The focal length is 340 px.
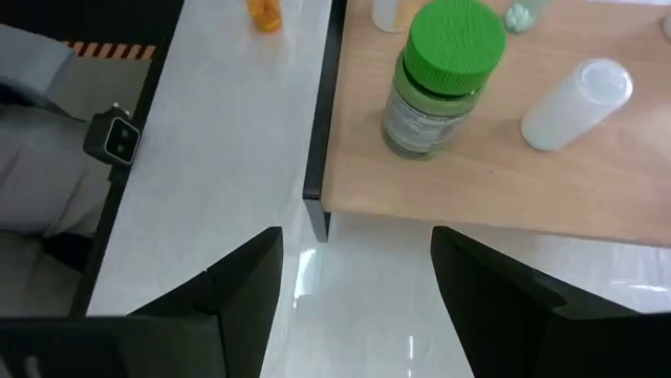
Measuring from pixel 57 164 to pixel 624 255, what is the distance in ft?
2.794

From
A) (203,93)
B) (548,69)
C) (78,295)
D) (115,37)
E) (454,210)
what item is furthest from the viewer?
(115,37)

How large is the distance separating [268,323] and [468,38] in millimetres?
141

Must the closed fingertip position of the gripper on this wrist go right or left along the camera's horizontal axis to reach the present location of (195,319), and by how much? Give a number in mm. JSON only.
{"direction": "left", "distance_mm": 33}

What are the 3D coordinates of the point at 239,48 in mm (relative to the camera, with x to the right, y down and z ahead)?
(-124, -181, 446)

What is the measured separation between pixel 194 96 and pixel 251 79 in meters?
0.074

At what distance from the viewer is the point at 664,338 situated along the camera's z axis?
0.040 metres

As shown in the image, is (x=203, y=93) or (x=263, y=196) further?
(x=203, y=93)

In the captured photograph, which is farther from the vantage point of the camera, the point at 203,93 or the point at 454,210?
the point at 203,93

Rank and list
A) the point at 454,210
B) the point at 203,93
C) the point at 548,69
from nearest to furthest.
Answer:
the point at 454,210
the point at 548,69
the point at 203,93

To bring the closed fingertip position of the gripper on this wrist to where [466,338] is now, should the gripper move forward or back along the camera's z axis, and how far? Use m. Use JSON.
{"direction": "back", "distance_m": 0.024}

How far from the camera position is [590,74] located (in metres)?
0.185

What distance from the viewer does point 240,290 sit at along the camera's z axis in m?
0.069

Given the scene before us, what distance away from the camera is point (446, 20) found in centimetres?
15.3

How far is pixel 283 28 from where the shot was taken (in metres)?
0.453

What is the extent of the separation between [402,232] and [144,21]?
1729 millimetres

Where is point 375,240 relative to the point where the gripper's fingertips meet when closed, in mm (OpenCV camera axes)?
(35, 40, 259)

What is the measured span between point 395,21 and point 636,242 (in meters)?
0.223

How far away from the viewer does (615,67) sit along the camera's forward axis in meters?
0.185

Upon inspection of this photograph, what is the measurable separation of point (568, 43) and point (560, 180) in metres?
0.115

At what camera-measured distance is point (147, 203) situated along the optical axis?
388 mm

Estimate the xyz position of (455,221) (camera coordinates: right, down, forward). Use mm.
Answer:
(80, 22, 222)

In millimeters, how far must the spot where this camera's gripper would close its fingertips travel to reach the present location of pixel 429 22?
107

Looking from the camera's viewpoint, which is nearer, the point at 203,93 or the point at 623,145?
the point at 623,145

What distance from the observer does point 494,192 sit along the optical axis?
22.7cm

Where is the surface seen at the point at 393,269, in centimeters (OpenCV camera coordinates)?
(6.3, 8.7, 35.9)

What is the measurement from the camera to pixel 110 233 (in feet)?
1.243
